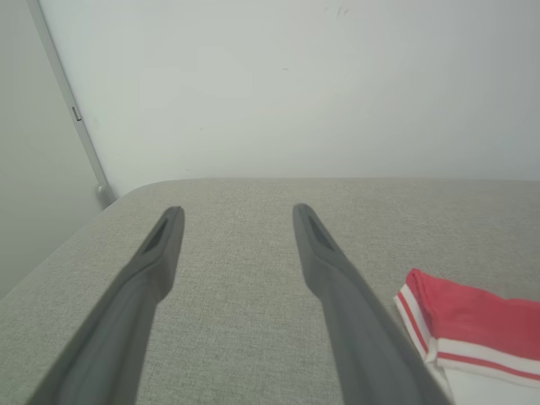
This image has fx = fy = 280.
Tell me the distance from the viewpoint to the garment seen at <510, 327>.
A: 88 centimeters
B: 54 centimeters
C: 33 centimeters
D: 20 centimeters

D: 20 centimeters

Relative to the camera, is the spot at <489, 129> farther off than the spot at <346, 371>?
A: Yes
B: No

A: Yes

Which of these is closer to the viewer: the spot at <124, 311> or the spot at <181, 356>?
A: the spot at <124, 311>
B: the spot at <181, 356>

A: the spot at <124, 311>

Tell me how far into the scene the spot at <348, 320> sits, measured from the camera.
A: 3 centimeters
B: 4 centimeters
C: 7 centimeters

C: 7 centimeters

